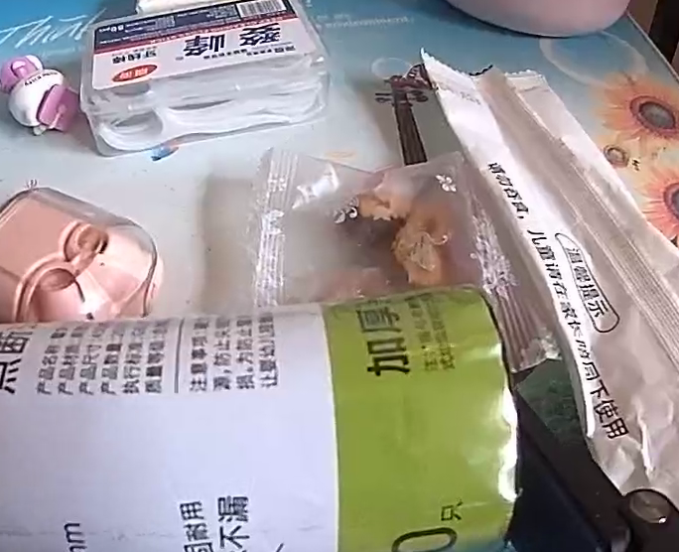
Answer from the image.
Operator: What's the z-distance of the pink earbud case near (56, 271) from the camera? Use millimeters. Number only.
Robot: 117
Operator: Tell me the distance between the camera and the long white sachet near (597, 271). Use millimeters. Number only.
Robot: 141
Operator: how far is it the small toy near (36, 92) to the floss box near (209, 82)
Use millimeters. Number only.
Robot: 62
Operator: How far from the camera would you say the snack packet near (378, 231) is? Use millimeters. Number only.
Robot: 157
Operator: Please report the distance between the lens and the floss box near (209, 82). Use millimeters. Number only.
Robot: 172
